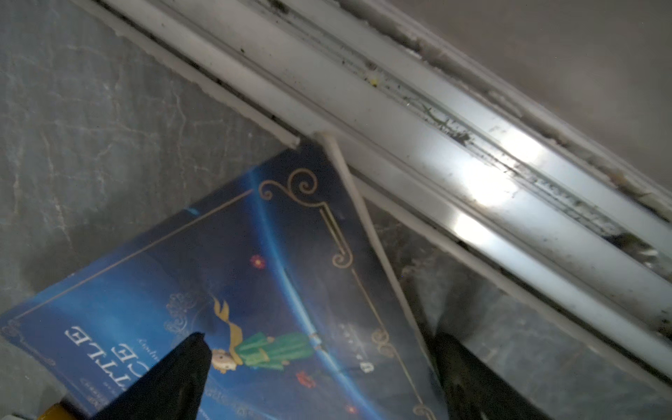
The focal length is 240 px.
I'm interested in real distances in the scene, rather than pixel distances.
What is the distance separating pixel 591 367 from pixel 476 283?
0.050 metres

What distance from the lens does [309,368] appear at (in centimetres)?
10.0

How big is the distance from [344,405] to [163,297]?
0.295 ft

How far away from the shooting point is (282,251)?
0.284 feet

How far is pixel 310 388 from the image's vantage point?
10.4 centimetres

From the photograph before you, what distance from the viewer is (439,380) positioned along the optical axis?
0.305 ft

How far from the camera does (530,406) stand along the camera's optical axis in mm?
60

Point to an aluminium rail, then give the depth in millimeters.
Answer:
(436, 145), 84 millimeters

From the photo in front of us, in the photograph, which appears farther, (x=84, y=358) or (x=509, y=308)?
(x=84, y=358)

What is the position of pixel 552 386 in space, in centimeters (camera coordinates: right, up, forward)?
(8.9, -6.4, 9.1)

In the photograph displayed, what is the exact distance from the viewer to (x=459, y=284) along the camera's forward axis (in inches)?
3.42

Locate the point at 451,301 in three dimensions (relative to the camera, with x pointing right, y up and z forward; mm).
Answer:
(49, -33, 90)

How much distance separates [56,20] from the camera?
91 millimetres

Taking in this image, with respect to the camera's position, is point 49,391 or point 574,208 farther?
point 49,391

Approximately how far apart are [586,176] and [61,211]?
0.744ft

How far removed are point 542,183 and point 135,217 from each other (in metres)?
0.167

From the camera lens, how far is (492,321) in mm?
88

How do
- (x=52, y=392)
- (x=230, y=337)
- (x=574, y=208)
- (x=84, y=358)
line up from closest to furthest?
(x=574, y=208) < (x=230, y=337) < (x=84, y=358) < (x=52, y=392)
